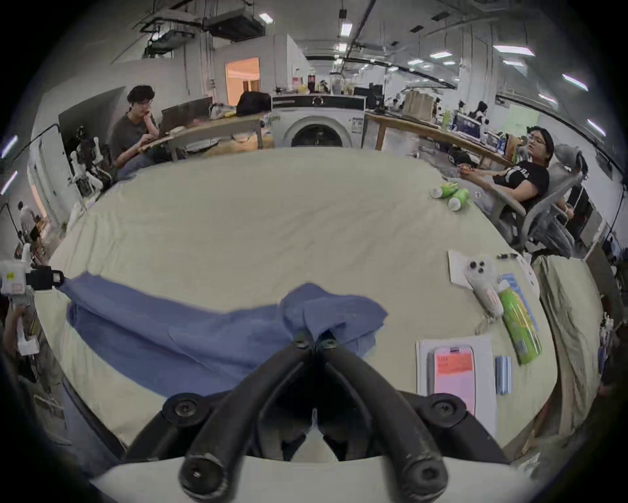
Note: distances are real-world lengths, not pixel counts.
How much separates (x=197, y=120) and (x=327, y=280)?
4.235 feet

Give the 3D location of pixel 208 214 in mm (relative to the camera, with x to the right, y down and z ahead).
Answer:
(-235, -83, 366)

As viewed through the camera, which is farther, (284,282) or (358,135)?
(358,135)

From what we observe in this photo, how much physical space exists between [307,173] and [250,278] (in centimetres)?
37.0

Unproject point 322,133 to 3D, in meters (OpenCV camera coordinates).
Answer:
(0.061, -0.810, 1.109)

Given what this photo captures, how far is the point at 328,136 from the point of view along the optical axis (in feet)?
3.676

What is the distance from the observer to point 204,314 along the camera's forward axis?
221 millimetres

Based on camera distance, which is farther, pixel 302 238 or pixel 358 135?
pixel 358 135

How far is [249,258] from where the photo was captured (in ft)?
0.966

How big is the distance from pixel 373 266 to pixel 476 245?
0.328 m

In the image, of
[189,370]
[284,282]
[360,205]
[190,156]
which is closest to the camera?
[189,370]

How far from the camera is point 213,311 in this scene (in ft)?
0.745

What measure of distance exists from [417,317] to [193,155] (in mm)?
1005

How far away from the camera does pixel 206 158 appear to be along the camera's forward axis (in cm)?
62.8

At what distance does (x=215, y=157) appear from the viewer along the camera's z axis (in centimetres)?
63.0

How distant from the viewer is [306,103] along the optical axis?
3.041ft

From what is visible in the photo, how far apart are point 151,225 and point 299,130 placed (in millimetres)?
1100

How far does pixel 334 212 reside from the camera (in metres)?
0.385

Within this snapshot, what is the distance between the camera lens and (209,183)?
463 mm

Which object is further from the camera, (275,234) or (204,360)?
(275,234)

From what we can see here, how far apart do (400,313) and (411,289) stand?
5.1 cm

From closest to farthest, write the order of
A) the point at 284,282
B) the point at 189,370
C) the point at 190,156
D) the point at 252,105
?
the point at 189,370
the point at 284,282
the point at 190,156
the point at 252,105

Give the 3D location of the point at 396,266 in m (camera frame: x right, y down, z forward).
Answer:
(0.142, 0.025, 0.297)
